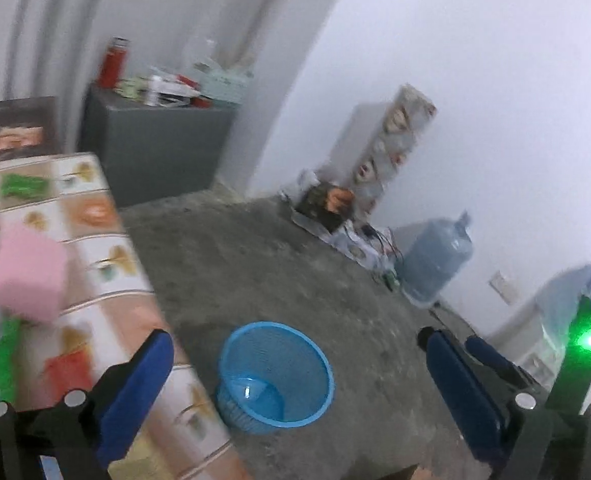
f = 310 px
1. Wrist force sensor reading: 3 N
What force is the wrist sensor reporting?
3 N
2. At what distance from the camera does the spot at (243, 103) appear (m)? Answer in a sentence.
The spot at (243, 103) sits 1.298 m from the camera.
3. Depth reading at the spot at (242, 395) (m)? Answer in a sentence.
The spot at (242, 395) sits 0.708 m from the camera.
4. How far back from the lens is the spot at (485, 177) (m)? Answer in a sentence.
By my estimate, the spot at (485, 177) is 1.289 m from the camera.
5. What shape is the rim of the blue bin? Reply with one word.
Round
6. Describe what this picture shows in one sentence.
A gripper's view of a room with a grey floor, a blue bin, a table with a patterned cover and colourful objects on it, and a large clear bluish bottle by a white wall.
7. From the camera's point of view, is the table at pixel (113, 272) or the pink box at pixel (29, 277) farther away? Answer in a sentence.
From the camera's viewpoint, the farther of the pink box at pixel (29, 277) and the table at pixel (113, 272) is the table.
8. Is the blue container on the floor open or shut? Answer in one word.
Open
